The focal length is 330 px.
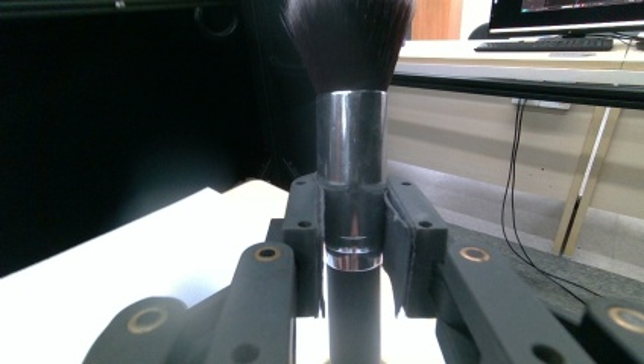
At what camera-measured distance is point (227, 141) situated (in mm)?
1443

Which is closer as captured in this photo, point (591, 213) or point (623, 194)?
point (623, 194)

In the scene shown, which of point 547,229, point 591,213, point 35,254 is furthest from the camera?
point 547,229

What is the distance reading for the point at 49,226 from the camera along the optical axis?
3.459ft

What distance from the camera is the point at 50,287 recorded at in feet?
1.330

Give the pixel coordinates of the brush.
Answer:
[351, 175]

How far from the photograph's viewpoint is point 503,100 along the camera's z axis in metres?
1.173

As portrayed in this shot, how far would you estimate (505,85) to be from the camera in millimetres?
824

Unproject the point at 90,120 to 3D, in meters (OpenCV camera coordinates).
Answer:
(-0.748, -0.197, 1.061)

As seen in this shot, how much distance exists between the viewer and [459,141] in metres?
1.353

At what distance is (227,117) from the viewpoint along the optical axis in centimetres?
141.8

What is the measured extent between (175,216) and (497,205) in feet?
4.205

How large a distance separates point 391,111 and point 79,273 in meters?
1.342

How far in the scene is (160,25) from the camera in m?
1.171

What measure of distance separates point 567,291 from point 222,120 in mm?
1453

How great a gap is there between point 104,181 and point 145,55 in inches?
18.12

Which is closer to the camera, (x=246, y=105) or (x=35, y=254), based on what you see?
(x=35, y=254)

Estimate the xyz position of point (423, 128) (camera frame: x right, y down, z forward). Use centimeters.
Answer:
(44.4, -23.3, 144.4)
